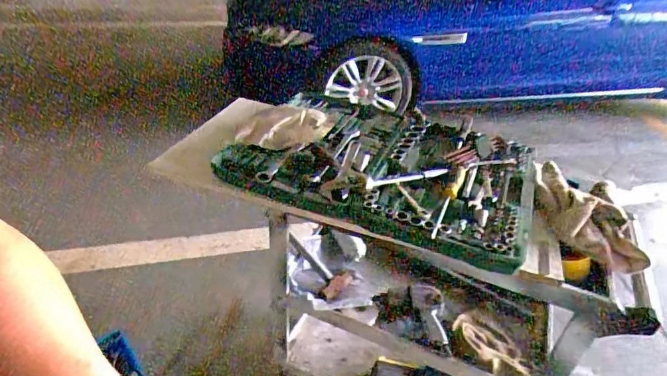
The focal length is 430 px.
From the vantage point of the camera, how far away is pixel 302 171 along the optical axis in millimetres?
901

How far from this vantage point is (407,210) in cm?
80.8

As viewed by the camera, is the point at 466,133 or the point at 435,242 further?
the point at 466,133

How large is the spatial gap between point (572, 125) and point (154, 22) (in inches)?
82.77

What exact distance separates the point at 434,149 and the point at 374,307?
0.436m

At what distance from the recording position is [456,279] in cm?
120.1

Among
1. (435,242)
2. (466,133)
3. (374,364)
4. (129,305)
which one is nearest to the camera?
(435,242)

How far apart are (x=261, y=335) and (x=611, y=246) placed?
103.3cm

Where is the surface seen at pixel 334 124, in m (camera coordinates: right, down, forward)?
(0.003, -0.158, 1.071)

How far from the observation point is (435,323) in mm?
1064

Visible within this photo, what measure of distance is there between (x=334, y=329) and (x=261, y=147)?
0.757 metres

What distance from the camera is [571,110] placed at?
2137mm

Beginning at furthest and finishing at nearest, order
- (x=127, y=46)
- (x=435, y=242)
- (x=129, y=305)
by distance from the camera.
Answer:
(x=129, y=305) > (x=127, y=46) > (x=435, y=242)

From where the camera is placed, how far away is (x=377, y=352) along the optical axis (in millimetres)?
1345

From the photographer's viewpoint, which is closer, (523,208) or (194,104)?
(523,208)

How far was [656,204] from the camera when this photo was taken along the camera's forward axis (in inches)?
82.29

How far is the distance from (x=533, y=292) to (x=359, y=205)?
363 mm

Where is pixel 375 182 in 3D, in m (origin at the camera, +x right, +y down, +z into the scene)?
(0.082, -0.011, 0.845)

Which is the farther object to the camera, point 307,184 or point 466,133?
point 466,133

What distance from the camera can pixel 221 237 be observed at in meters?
1.926

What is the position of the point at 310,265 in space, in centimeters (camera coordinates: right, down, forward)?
(-6.4, 21.8, 120.8)

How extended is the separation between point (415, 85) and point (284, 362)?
4.921 ft

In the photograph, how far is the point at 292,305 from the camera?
1153mm
